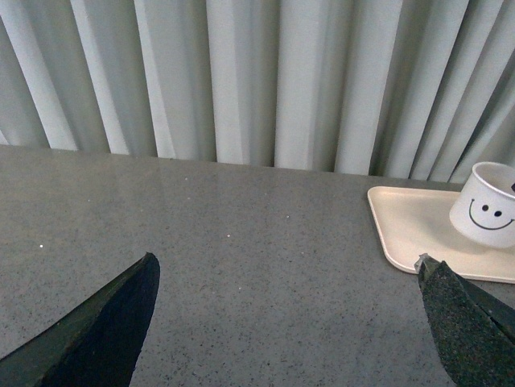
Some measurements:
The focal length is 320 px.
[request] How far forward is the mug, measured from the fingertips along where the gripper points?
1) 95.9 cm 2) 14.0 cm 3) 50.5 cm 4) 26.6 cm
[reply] 4) 26.6 cm
